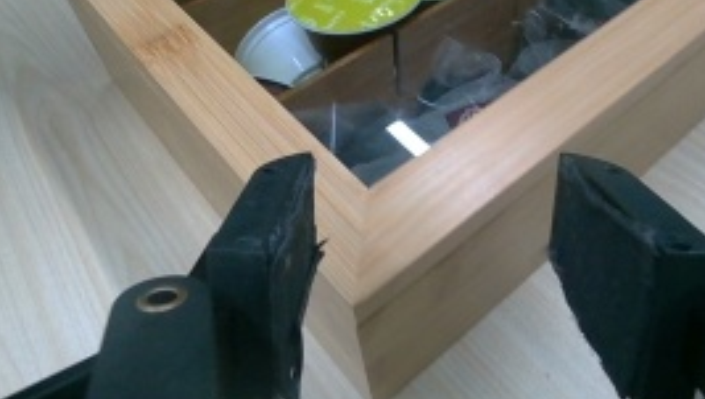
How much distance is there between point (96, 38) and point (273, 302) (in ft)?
0.787

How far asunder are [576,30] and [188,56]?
0.143m

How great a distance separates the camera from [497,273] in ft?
0.641

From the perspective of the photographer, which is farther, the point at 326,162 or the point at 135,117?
the point at 135,117

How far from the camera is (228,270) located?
0.072m

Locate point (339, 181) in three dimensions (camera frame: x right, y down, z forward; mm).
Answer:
(-3, -5, 154)

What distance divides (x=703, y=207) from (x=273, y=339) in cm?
23.0

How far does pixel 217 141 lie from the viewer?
167 mm

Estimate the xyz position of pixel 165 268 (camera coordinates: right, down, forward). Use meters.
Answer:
(-0.077, 0.028, 0.246)

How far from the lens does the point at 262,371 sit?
7.6 cm

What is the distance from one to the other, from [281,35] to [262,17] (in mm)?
18

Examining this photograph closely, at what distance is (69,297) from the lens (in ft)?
0.796

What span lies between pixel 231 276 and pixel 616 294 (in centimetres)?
5.2

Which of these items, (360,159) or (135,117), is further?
(135,117)

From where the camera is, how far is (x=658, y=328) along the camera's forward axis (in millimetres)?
71

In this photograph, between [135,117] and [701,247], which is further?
[135,117]

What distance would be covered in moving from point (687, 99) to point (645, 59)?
6.5 cm

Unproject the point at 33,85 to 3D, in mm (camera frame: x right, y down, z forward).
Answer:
(-175, -63, 320)

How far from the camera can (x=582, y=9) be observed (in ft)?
0.704

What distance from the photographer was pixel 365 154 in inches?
7.60

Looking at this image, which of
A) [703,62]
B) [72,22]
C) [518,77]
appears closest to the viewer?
[703,62]

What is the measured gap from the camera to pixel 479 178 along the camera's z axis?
0.151 m

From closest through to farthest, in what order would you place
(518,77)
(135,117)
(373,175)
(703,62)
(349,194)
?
(349,194) → (373,175) → (703,62) → (518,77) → (135,117)
